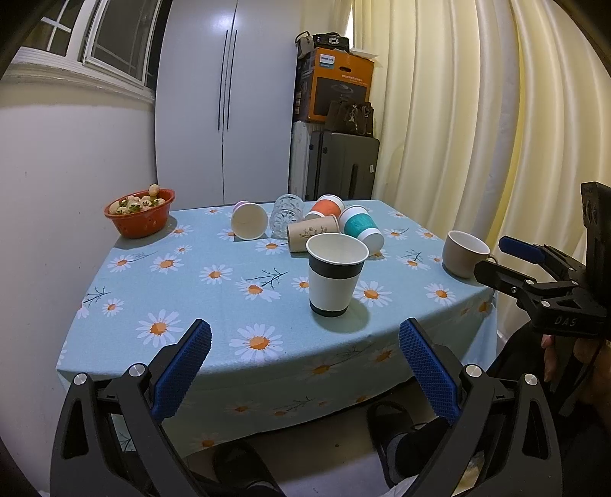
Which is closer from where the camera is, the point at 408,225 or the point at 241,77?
the point at 408,225

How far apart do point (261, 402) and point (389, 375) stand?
0.243 meters

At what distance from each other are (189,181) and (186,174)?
0.060 meters

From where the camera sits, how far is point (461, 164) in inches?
33.97

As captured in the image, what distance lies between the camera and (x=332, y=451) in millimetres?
438

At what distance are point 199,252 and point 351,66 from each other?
156.0 centimetres

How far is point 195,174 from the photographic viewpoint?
1.518m

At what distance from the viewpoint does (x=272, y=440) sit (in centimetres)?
45.7

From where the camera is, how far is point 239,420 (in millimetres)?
284

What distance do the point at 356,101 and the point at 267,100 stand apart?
631 millimetres

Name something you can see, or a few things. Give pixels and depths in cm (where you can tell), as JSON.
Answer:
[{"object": "pink-based cup", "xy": [249, 221], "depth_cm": 45.6}, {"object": "beige mug", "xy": [463, 252], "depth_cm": 37.0}, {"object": "brown cup", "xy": [312, 231]}, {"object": "teal cup", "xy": [361, 227], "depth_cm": 43.6}, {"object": "daisy tablecloth", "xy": [214, 306], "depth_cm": 30.0}, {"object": "clear glass", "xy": [286, 214]}]

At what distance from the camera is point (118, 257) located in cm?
36.6

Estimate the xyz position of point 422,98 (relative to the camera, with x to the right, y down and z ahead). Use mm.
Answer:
(627, -852, 954)

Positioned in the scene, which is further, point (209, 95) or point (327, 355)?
point (209, 95)

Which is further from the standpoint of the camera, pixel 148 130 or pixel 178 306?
pixel 148 130

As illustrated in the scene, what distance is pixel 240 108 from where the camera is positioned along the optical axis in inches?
54.45

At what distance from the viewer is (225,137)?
146.3 cm

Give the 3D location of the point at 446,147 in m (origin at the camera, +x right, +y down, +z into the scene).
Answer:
(0.690, -0.535, 0.927)
